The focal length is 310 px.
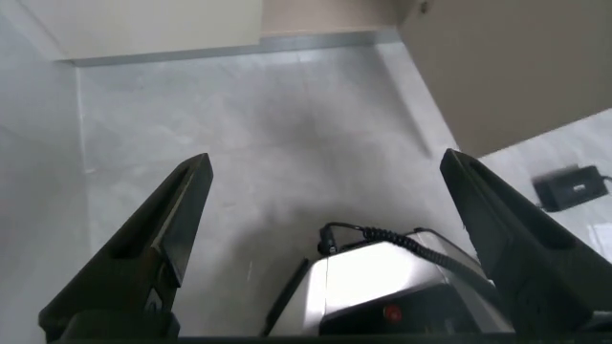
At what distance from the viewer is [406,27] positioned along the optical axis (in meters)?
0.782

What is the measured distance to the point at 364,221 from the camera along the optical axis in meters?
0.778

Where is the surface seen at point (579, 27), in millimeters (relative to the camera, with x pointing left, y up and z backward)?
(-404, 218, -451)

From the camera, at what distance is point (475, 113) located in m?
0.674

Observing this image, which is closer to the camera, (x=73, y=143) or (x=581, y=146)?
(x=73, y=143)

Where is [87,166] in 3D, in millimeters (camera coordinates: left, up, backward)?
(471, 21, -683)

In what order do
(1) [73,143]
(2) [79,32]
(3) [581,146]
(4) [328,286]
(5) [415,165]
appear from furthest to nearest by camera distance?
(3) [581,146] > (5) [415,165] > (1) [73,143] > (2) [79,32] > (4) [328,286]

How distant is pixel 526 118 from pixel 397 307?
0.419 m

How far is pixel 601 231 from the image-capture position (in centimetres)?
90.3

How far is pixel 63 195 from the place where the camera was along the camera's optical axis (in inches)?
23.34

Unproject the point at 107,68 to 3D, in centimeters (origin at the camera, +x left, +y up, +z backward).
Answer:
(46.7, 25.9, -74.7)

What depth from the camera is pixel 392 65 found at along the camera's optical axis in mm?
917

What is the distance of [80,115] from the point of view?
0.701 metres

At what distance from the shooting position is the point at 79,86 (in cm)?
70.9

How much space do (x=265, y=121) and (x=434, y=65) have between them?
43.1 centimetres

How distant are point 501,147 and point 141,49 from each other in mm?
777

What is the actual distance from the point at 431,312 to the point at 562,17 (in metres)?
0.505

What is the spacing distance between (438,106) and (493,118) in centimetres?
15.2

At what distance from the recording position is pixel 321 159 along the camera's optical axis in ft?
2.635

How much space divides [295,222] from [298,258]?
0.278 feet

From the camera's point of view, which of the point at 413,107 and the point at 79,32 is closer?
the point at 79,32

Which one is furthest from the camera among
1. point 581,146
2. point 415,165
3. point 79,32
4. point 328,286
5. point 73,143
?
point 581,146

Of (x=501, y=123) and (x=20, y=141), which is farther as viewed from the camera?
(x=501, y=123)
